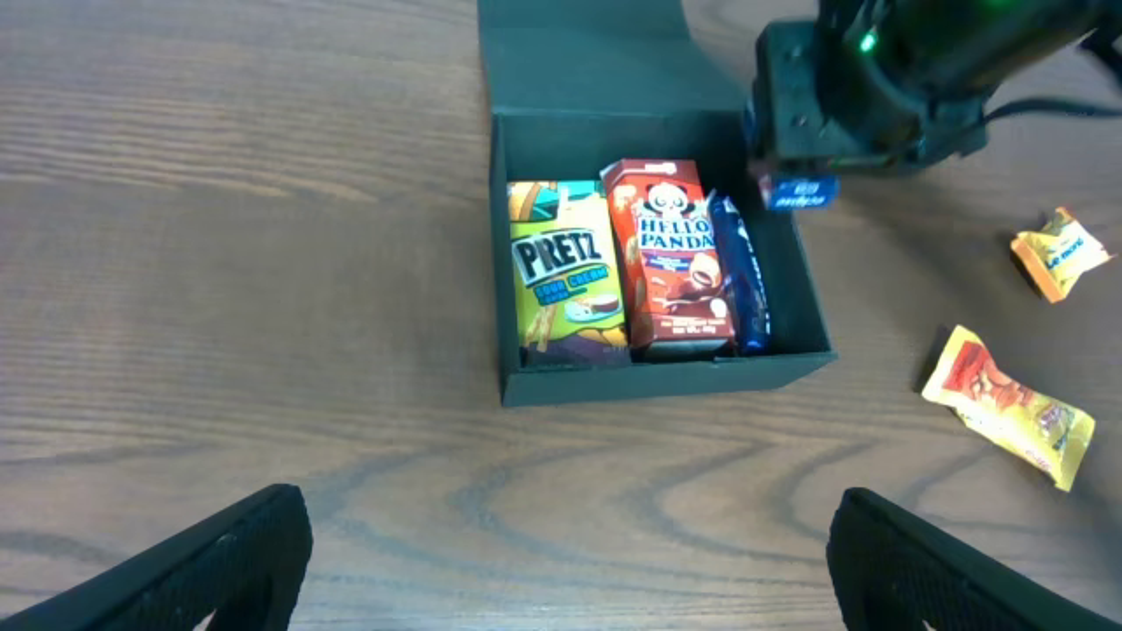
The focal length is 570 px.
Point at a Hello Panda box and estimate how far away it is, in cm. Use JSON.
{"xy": [679, 318], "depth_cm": 37.2}
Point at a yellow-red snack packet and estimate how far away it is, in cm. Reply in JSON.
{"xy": [1038, 428], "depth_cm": 41.4}
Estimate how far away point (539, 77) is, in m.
0.419
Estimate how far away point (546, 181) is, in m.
0.440
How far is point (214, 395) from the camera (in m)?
0.358
